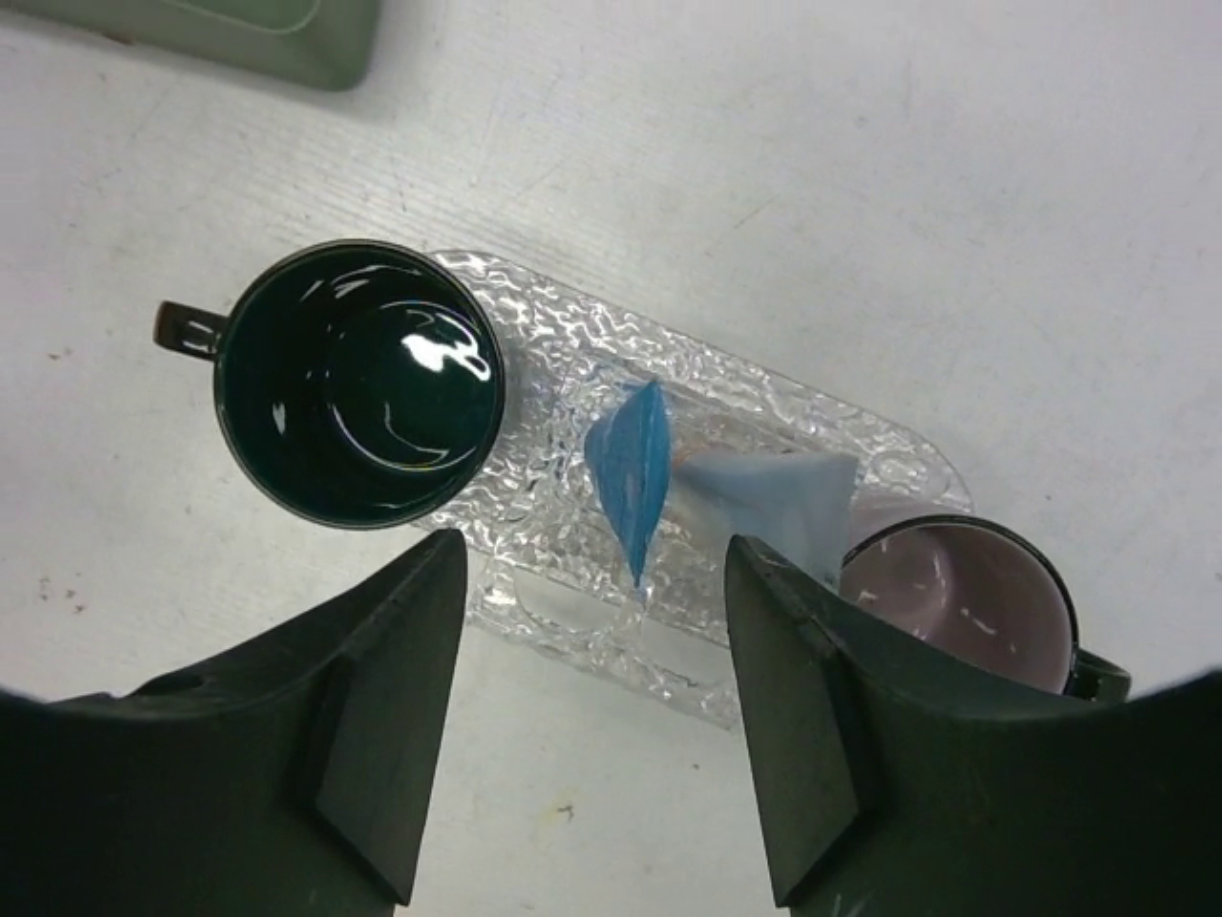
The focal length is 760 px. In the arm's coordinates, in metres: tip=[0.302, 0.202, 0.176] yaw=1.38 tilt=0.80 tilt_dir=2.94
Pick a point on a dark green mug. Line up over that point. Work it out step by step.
Dark green mug: pixel (358, 377)
Going straight down, the gripper lands at: (592, 473)
Offset right in the picture ~ -0.095 m
Offset up in the picture ~ 0.040 m
Picture right, in the arm's axes = (cos(yaw), sin(yaw)) = (cos(1.38), sin(1.38)) = (0.190, 0.982)
Picture up, in the arm's axes = (-sin(yaw), cos(yaw)) = (-0.982, 0.190)
Move = offset right * picture right + offset up * picture up = -0.095 * (0.190, 0.982) + 0.040 * (-0.982, 0.190) = (-0.057, -0.086) m
New position = tip + move = (0.302, 0.202) + (-0.057, -0.086) = (0.245, 0.116) m
Distance to move = sqrt((-0.057)**2 + (-0.086)**2) = 0.103 m
Lined up before moving (within 0.02 m)? 0.103 >= 0.02, so no
